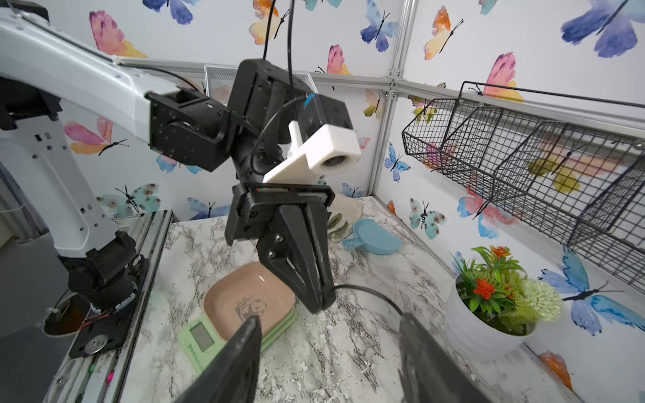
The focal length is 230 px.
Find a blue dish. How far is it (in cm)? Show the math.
Position in the image: (373, 238)
Opposite edges: (353, 229), (387, 254)
Size in the image = √((387 - 353)² + (254 - 229)²) = 42 px
Physical size ≈ 11.7 cm
Distance from the camera = focal length · physical size / size in the image = 230 · 11.7 / 42 = 64.1 cm
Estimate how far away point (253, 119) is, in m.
0.22
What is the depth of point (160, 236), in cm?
61.2
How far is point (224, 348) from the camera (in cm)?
7.5
